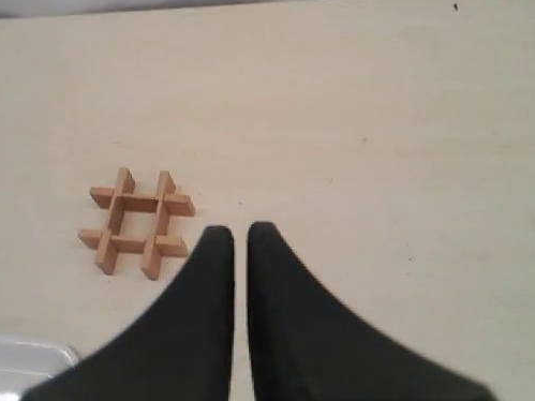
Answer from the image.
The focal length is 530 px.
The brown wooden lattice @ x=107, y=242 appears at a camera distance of 0.362 meters.
